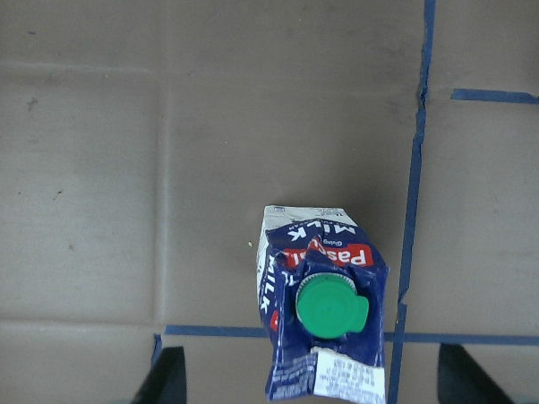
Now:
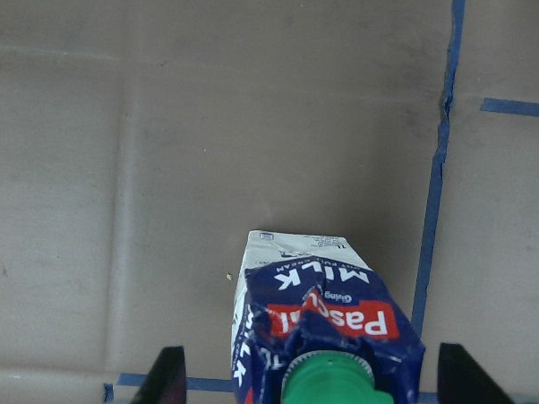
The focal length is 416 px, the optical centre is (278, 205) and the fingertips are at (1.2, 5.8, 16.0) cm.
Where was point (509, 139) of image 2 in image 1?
[475, 121]
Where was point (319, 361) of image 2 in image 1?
[320, 279]
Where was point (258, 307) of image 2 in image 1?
[277, 250]
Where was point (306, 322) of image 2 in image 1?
[310, 255]
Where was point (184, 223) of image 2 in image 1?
[213, 202]
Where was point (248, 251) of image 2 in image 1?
[266, 219]
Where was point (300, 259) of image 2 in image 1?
[306, 220]
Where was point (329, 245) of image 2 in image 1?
[329, 214]
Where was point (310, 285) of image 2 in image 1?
[312, 235]
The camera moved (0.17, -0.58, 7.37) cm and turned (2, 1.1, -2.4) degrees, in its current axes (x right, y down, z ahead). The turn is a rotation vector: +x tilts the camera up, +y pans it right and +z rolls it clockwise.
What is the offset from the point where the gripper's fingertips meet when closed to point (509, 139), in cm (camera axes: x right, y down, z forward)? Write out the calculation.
In image 1: (475, 121)
Lens distortion: small
With the camera's turn undone = (475, 121) rotated by (-2, -1.1, 2.4) degrees = (467, 145)
Shift in x = 467 - 509 = -42 px
Pixels from centre = 467 - 278 = 189 px
Depth = (focal length * move right - pixels from centre * move ahead) / shift = (416 * 0.17 - 189 * 7.37) / (-42) = (70.72 - 1392.93) / (-42) = -1322.21 / (-42) = 31.5 cm
Right of the camera = (x - centre x) * depth / focal length = (509 - 278) * 31.5 / 416 = 17.5 cm
Down from the camera = (y - centre y) * depth / focal length = (139 - 205) * 31.5 / 416 = -5.0 cm
Offset = (right, down, depth) - fingertips = (17.5, -5.0, 31.5) - (1.2, 5.8, 16.0) = (16.3, -10.8, 15.5) cm
Between the fingers? no
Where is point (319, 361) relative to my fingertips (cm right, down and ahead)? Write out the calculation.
In image 1: (320, 279)
Lens distortion: small
With the camera's turn undone = (320, 279) rotated by (-2, -1.1, 2.4) degrees = (309, 295)
Shift in y = 295 - 361 = -66 px
Pixels from centre = 295 - 205 = 90 px
Depth = (focal length * move down - pixels from centre * move ahead) / shift = (416 * (-0.58) - 90 * 7.37) / (-66) = (-241.28 - 663.3) / (-66) = -904.58 / (-66) = 13.7 cm
Right of the camera = (x - centre x) * depth / focal length = (319 - 278) * 13.7 / 416 = 1.4 cm
Down from the camera = (y - centre y) * depth / focal length = (361 - 205) * 13.7 / 416 = 5.1 cm
Offset = (right, down, depth) - fingertips = (1.4, 5.1, 13.7) - (1.2, 5.8, 16.0) = (0.2, -0.7, -2.3) cm
Between the fingers? yes
